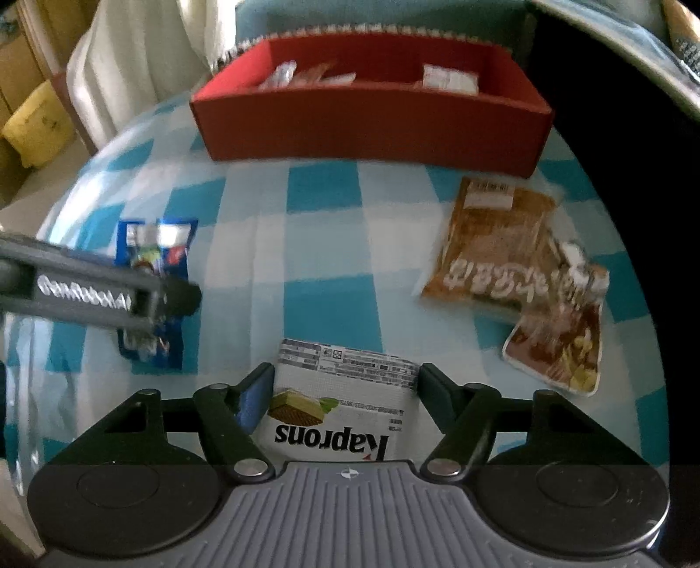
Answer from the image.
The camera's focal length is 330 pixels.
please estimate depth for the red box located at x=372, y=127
23.0 cm

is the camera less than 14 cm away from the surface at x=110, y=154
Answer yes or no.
no

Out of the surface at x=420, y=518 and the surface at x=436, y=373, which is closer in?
the surface at x=420, y=518

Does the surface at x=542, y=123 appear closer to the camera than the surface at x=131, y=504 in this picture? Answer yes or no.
no

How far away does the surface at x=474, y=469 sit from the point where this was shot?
5.5 cm

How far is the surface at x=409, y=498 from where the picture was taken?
4.9 cm

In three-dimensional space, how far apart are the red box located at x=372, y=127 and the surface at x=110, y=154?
32.4 cm

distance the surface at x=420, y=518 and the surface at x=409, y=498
0.5 cm

